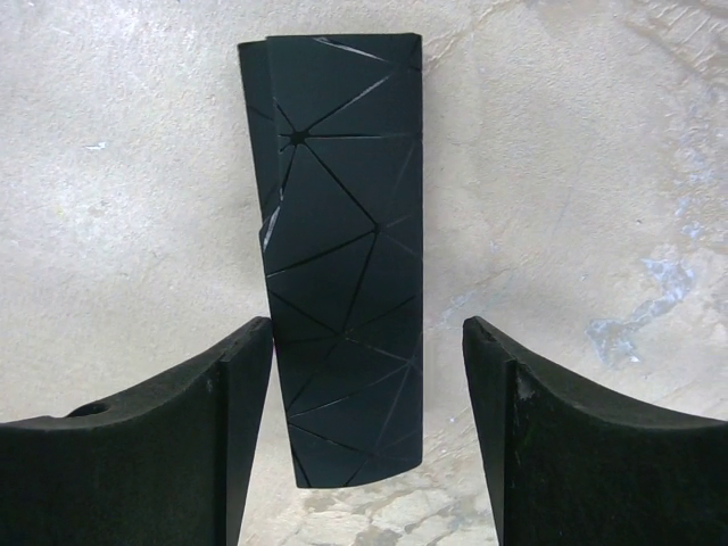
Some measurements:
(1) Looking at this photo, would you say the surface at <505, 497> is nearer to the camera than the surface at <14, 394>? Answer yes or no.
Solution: Yes.
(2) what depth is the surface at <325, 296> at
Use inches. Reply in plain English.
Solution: Around 5.7 in.
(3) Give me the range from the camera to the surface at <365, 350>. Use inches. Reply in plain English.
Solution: 6.0 in, roughly.
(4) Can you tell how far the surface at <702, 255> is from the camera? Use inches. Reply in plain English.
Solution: That's 7.9 in.
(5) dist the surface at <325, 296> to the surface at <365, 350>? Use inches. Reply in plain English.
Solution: They're about 1.0 in apart.
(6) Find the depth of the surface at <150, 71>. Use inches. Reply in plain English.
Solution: Close to 5.9 in.
